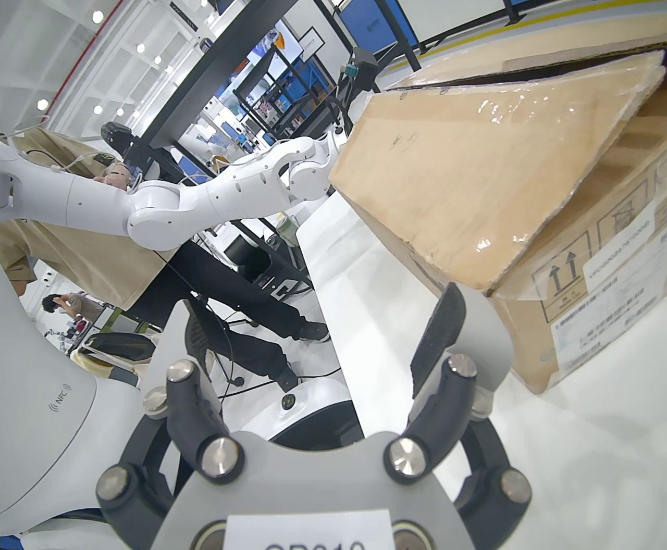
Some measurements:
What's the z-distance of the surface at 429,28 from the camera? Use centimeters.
roughly 256.3 cm

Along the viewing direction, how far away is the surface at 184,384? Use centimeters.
roughly 7.5 cm

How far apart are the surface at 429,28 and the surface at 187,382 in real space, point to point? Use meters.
roughly 3.956 m

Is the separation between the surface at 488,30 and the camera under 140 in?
yes

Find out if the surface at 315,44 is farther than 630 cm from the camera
no

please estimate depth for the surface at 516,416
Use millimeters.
roughly 208 mm

